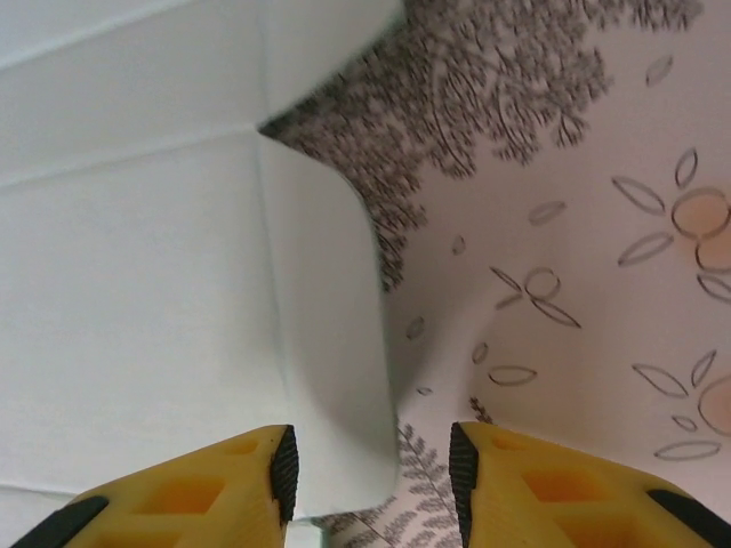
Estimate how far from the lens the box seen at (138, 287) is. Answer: It's roughly 13.1 cm from the lens.
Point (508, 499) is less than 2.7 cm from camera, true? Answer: No.
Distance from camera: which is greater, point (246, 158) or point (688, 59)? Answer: Point (246, 158), by depth.
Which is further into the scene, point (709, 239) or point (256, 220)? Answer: Farther: point (256, 220)
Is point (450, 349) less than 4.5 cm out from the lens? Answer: No.
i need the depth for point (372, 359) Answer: I'd estimate 10.8 cm.
